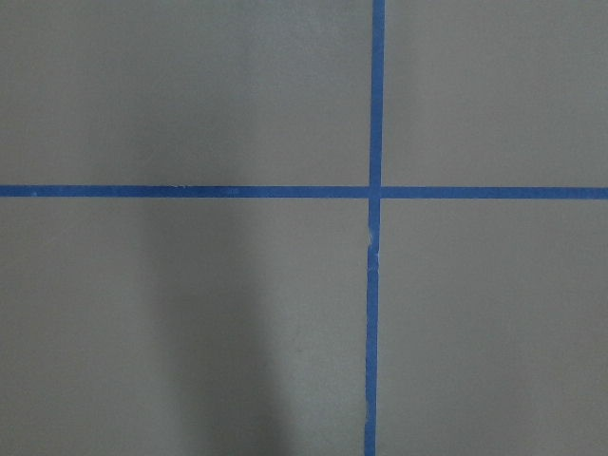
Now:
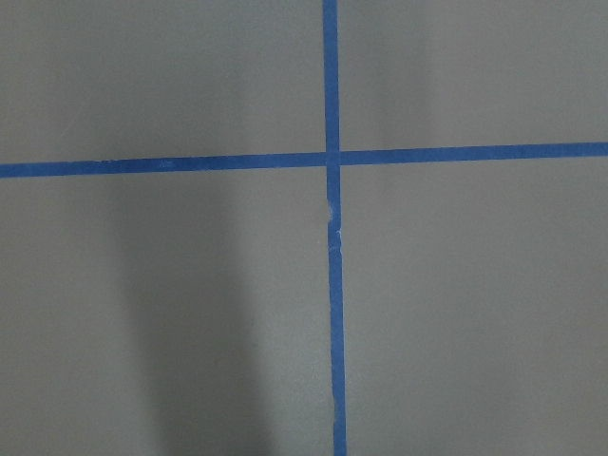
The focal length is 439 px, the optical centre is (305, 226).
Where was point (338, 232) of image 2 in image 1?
[376, 255]
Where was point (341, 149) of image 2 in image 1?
[382, 185]
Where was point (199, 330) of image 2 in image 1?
[251, 335]
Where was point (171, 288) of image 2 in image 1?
[229, 297]
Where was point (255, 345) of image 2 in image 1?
[299, 351]
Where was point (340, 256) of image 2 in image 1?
[377, 275]
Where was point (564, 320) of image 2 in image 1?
[570, 340]
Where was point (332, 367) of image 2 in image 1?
[366, 373]
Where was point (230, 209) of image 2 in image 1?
[284, 231]
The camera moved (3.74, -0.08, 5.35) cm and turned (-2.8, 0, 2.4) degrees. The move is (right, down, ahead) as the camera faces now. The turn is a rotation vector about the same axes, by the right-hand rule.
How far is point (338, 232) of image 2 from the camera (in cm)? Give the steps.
Match in image 1: (376, 255)
Lens distortion: small
Without the rotation = (376, 255) rotated by (2.8, 0, -2.4) degrees = (377, 231)
Disparity in x = 377 − 338 = 39 px
Pixels from centre = 377 − 305 = 72 px
Depth = (focal length × move right − pixels from centre × move ahead) ÷ disparity = (439 × 3.74 − 72 × 5.35) ÷ 39 = (1641.86 − 385.2) ÷ 39 = 1256.66 ÷ 39 = 32.2 cm
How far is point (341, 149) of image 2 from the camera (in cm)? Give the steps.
Match in image 1: (382, 185)
Lens distortion: small
Without the rotation = (382, 185) rotated by (2.8, 0, -2.4) degrees = (380, 160)
Disparity in x = 380 − 341 = 39 px
Pixels from centre = 380 − 305 = 75 px
Depth = (focal length × move right − pixels from centre × move ahead) ÷ disparity = (439 × 3.74 − 75 × 5.35) ÷ 39 = (1641.86 − 401.25) ÷ 39 = 1240.61 ÷ 39 = 31.8 cm
